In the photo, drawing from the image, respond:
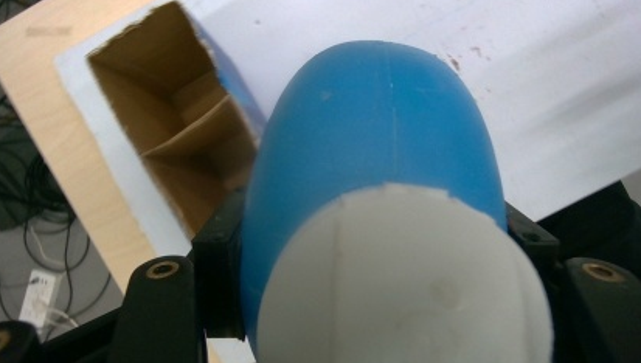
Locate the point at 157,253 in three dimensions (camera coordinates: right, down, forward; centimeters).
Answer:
(-23.3, 10.3, 48.2)

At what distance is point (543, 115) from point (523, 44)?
0.323 feet

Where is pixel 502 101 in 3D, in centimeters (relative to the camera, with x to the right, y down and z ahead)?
(24.3, -10.7, 44.5)

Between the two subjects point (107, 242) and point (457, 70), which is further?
point (107, 242)

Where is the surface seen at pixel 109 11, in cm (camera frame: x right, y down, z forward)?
(-28.9, -23.3, 46.2)

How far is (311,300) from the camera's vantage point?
2.46 inches

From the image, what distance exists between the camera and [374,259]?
0.063 m

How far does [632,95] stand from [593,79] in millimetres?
55

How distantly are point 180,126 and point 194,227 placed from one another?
0.177 m

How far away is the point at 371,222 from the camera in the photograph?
0.067 metres

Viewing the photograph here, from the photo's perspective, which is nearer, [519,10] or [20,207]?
[519,10]

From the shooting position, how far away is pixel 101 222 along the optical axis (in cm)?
49.2

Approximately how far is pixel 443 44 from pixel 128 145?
45.3 centimetres

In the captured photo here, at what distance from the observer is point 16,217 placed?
3.776ft

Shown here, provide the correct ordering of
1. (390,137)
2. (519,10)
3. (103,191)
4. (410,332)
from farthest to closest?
(103,191) → (519,10) → (390,137) → (410,332)

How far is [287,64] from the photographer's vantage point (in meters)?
0.453

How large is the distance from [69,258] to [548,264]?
1462mm

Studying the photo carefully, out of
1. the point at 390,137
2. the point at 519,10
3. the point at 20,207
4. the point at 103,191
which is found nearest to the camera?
the point at 390,137

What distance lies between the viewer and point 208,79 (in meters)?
0.454

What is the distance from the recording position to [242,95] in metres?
0.357

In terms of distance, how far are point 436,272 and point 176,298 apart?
5.3cm

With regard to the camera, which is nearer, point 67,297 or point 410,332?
point 410,332

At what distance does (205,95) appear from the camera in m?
0.455
